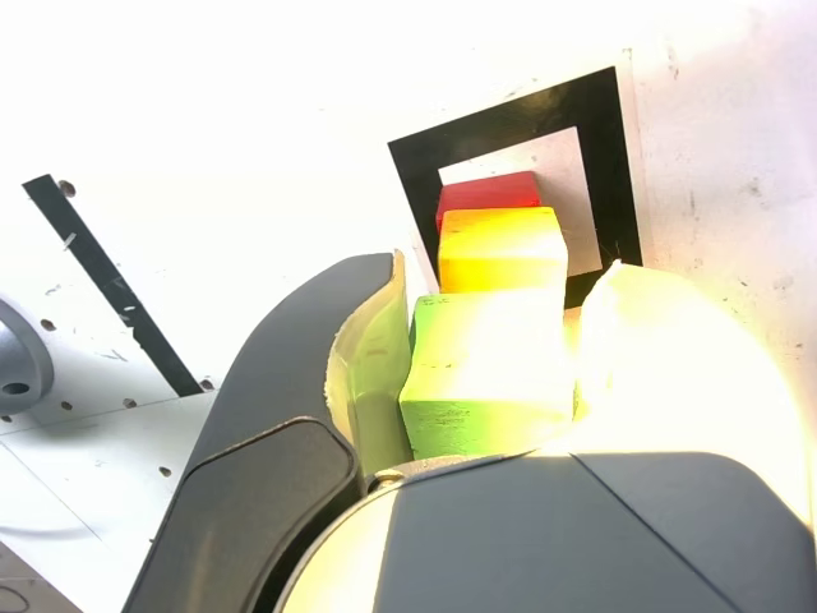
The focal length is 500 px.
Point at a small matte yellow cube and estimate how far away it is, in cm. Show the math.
Position in the image: (494, 249)
Opposite edges: (439, 250), (566, 249)
Apparent span = sqrt((566 - 439)**2 + (250 - 249)**2) = 127 px
Real span ~ 4.0 cm
Distance = focal length * real span / apparent span = 500 * 4.0 / 127 = 15.7 cm
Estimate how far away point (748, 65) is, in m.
0.190
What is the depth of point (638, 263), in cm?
23.7
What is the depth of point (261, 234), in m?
0.255
